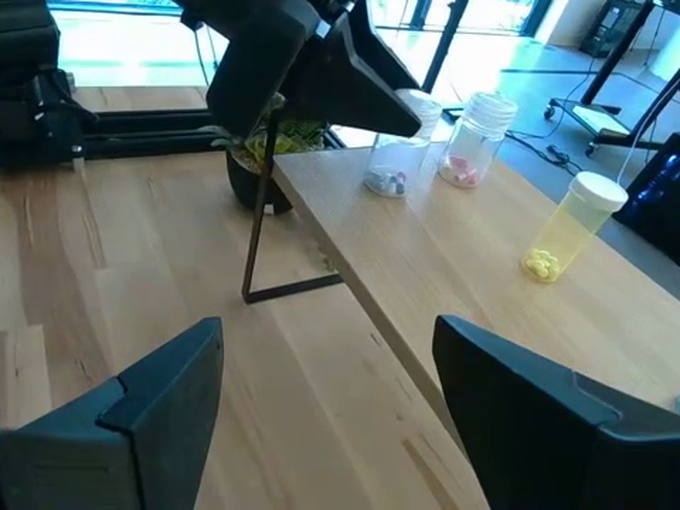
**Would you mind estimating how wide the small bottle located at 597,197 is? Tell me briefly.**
It measures about 2.4 centimetres.

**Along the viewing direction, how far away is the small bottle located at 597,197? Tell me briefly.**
The camera is 22.8 centimetres from the small bottle located at 597,197.

